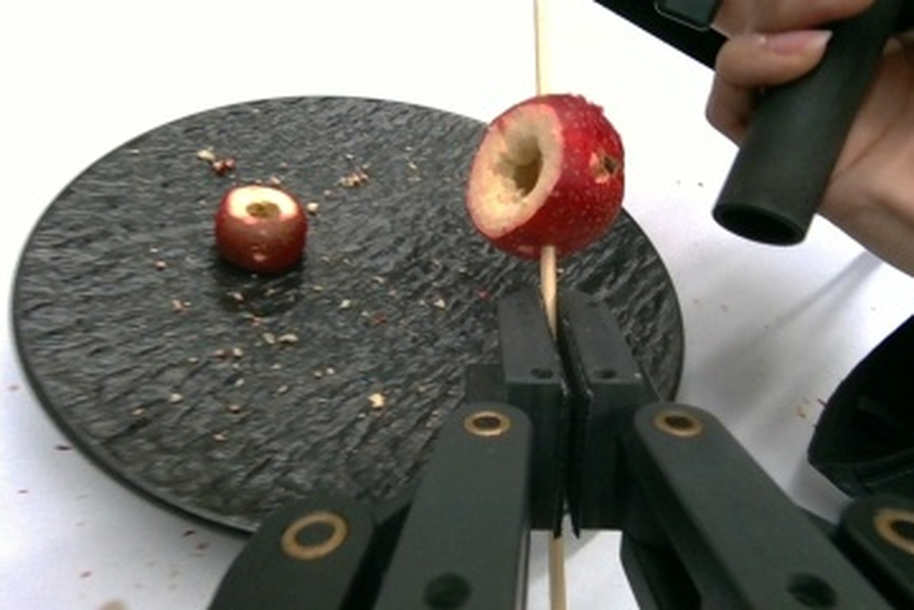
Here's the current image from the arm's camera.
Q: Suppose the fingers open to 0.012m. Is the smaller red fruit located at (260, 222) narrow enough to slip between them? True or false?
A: False
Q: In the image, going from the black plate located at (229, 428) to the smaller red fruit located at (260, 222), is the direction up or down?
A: Up
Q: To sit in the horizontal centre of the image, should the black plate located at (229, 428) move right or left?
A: Right
